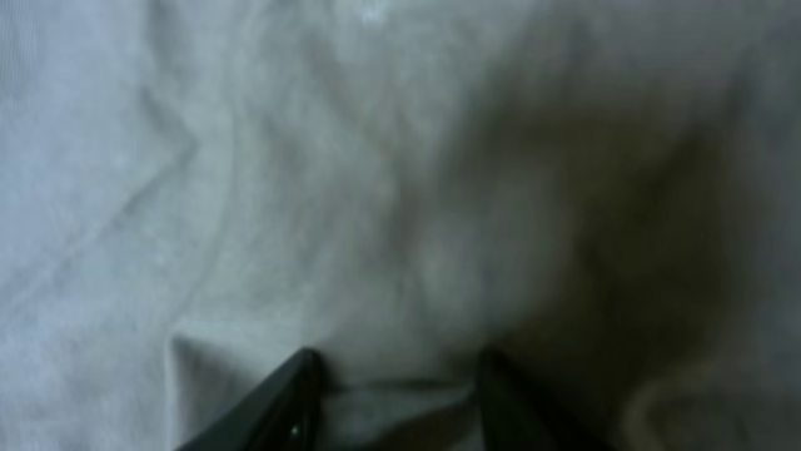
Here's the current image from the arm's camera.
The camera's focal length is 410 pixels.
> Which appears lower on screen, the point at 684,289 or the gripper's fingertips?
the gripper's fingertips
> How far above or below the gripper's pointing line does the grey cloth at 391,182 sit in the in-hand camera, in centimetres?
up: 4cm
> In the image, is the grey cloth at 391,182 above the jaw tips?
yes
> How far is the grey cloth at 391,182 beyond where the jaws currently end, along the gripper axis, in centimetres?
2cm
